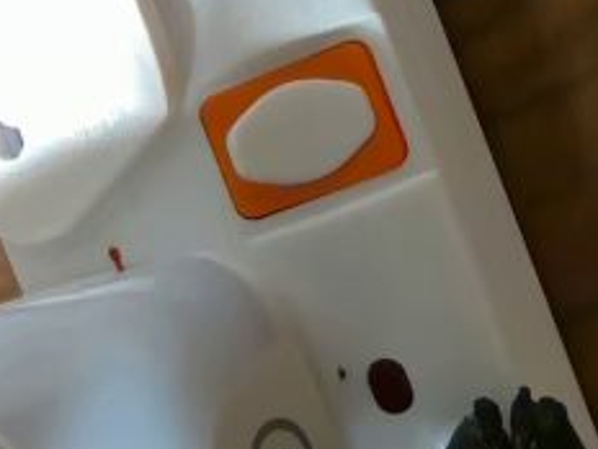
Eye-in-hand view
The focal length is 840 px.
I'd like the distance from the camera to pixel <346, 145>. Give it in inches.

3.8 inches

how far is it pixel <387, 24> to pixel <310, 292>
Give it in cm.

3.3 centimetres

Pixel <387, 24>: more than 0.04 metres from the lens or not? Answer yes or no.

yes

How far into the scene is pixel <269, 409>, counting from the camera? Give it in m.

0.083 metres

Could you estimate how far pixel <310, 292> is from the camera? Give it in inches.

4.0 inches

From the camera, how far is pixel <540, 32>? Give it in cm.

10.3 centimetres

